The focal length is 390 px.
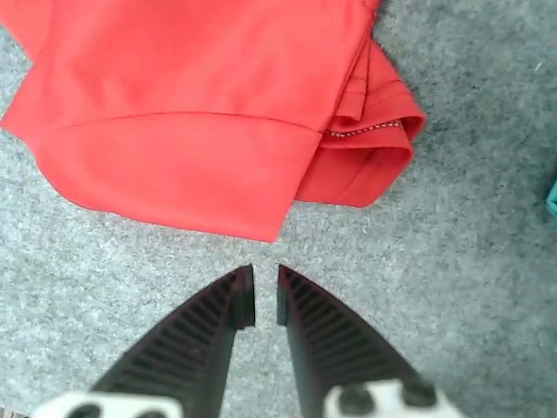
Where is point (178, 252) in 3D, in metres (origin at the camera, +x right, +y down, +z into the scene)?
(-0.054, 0.024, 0.214)

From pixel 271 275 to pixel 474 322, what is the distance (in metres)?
0.113

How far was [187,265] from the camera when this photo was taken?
21.5cm

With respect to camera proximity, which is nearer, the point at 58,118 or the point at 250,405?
the point at 58,118

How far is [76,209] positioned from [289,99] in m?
0.130

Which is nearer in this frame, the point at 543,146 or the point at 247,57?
the point at 247,57

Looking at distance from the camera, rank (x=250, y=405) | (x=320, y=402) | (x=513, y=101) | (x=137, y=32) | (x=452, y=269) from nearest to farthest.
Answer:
(x=320, y=402)
(x=137, y=32)
(x=513, y=101)
(x=452, y=269)
(x=250, y=405)

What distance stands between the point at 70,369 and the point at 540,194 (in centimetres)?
27.6

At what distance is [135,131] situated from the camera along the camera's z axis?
174 millimetres

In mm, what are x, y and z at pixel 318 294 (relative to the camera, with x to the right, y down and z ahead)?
(12, 25, 116)

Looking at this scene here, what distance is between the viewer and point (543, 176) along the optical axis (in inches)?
7.61

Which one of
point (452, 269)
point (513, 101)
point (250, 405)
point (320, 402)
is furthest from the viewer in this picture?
point (250, 405)

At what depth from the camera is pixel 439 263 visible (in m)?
0.207

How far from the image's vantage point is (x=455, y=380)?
0.222 m

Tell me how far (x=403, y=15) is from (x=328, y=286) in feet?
0.451

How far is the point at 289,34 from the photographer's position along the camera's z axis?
0.539 ft

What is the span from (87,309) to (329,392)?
0.190 m

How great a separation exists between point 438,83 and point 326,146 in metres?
0.063

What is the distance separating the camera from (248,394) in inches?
9.11

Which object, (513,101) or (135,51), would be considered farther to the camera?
(513,101)

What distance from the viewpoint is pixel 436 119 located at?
190 millimetres

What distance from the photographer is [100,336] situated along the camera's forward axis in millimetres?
229

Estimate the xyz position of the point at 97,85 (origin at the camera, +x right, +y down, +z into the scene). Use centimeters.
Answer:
(-7.7, -5.3, 16.9)
